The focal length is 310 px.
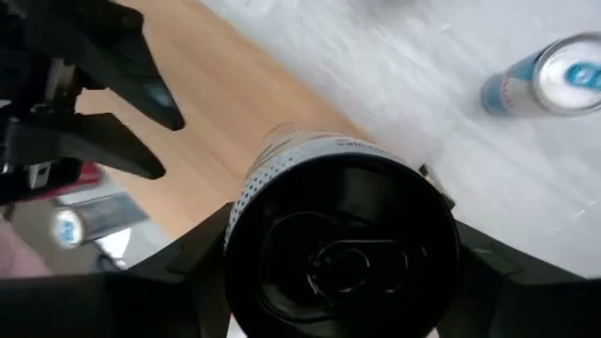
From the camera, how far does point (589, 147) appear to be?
0.309 metres

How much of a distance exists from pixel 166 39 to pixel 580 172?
43.2 cm

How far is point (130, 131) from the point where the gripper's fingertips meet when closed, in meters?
0.137

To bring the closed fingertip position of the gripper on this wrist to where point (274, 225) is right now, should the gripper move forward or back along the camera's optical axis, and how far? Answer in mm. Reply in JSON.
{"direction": "back", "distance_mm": 34}

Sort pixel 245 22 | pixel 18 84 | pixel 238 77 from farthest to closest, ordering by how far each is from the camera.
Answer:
pixel 245 22
pixel 238 77
pixel 18 84

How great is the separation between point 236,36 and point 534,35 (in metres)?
0.303

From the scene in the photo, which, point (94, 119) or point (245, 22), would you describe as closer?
point (94, 119)

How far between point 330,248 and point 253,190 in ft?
0.080

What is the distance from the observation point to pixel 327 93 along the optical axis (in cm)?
38.6

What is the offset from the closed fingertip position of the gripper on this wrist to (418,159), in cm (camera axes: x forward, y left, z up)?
(25.3, -13.2, 3.0)

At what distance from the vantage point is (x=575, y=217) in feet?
1.047

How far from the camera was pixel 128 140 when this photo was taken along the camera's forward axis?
0.576 feet

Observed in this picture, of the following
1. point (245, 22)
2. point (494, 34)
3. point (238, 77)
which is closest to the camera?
point (238, 77)

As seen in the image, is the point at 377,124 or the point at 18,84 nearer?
the point at 18,84

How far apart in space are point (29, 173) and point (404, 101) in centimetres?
34.9

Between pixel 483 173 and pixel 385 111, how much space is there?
0.130 metres

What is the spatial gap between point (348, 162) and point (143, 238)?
0.526 m

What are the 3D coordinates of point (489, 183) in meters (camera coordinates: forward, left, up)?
(0.341, -0.215, -0.017)

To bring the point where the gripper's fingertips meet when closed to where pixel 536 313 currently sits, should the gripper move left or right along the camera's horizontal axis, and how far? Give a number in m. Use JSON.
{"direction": "right", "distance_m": 0.033}

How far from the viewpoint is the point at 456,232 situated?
0.244ft

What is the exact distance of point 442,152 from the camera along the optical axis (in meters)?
0.352

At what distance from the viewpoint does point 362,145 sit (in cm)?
7.9

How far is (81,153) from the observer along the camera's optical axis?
17.3 cm

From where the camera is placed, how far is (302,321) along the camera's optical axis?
77 millimetres

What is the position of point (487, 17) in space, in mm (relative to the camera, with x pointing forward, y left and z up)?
(323, -203, 162)

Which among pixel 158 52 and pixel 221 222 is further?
pixel 158 52

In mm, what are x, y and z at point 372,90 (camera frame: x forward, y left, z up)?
(369, -89, 95)
